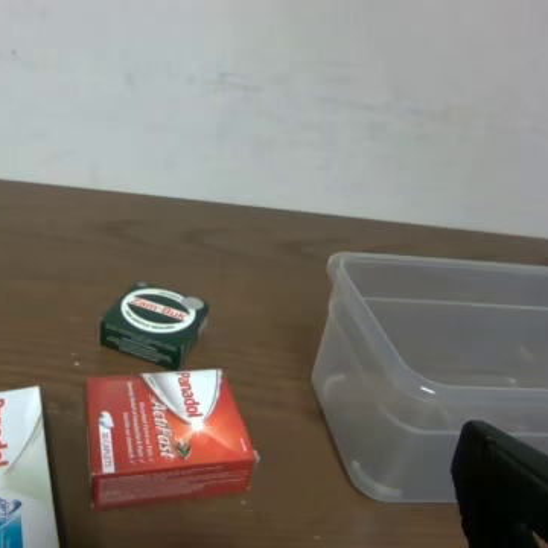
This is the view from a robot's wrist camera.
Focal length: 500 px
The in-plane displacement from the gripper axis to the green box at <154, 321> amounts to 39 millimeters to the left and 116 millimeters down.
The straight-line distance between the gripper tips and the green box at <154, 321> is 267 millimeters.
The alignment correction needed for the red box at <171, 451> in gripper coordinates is 19 millimeters to the left and 126 millimeters down.
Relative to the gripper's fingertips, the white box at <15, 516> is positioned 86 millimeters to the left, 122 millimeters down and 80 millimeters forward.
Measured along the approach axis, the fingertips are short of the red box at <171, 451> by 123 millimeters.
